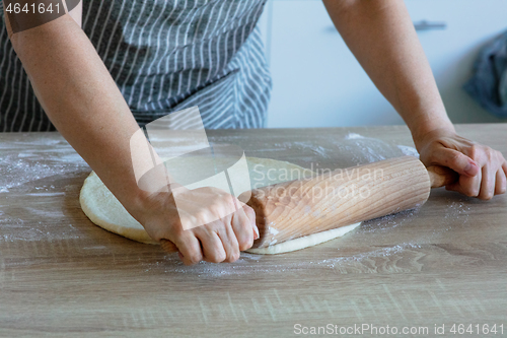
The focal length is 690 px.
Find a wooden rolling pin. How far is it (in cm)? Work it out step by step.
Position in the image: (342, 199)
Endpoints: (161, 244), (455, 173)
Size in pixels = √((455 − 161)² + (244 − 173)²) = 302 px
Physical size ≈ 38.0 cm
Depth = focal length × physical size / size in pixels = 690 × 38.0 / 302 = 86.8 cm
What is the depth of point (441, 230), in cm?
90.3
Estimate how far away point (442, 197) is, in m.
0.996
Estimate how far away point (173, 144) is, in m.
1.130
